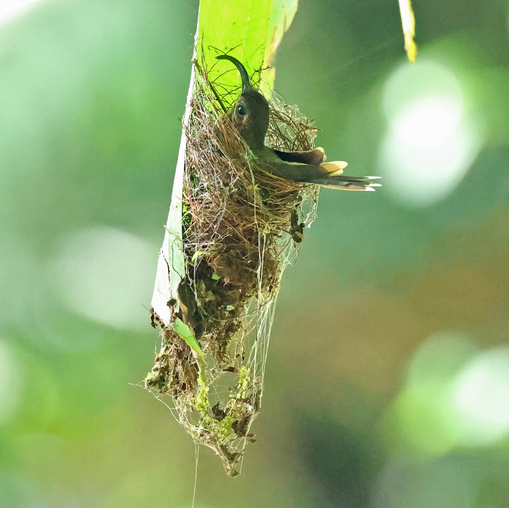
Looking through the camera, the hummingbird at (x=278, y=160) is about 29.0 cm away.
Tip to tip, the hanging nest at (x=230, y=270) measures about 21.4 cm.
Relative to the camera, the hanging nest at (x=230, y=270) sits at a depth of 30.9 cm.
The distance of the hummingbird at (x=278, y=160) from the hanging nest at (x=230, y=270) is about 6.2 cm.
